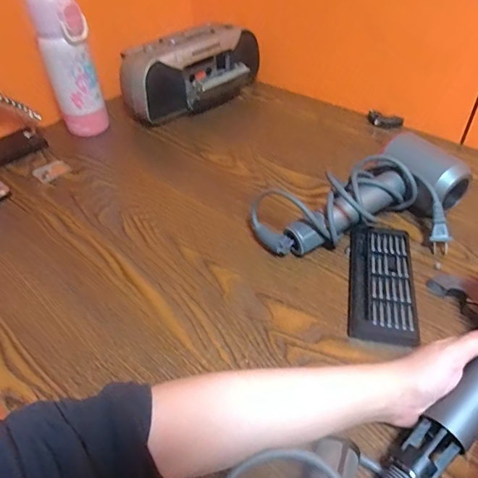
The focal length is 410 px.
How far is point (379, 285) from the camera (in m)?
0.45
